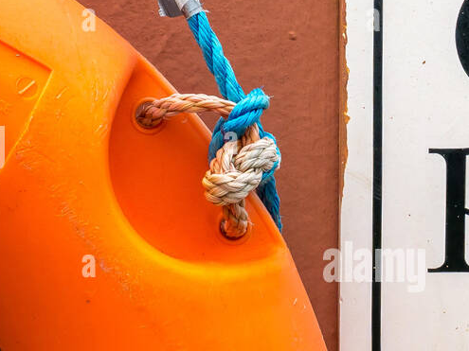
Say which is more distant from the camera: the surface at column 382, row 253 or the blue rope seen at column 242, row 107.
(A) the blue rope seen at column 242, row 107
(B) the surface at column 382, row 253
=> (B) the surface at column 382, row 253
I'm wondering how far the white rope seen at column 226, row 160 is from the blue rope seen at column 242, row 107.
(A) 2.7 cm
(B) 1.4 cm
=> (A) 2.7 cm
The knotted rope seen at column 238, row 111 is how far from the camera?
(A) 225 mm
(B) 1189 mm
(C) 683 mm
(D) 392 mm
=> (C) 683 mm
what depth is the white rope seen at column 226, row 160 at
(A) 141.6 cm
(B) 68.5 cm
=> (B) 68.5 cm
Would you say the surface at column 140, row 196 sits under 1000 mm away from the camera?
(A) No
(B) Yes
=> (B) Yes
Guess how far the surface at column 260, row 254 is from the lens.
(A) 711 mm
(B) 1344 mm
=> (A) 711 mm
